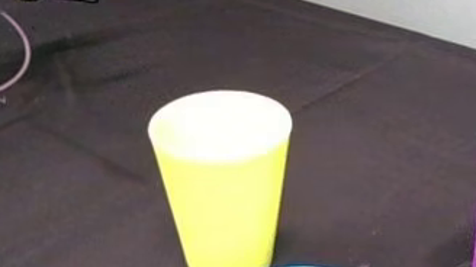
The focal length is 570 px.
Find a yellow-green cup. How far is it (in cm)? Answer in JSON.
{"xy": [219, 141], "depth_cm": 28.7}
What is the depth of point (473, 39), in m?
0.82
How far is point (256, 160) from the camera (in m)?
0.23
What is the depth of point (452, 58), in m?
0.52
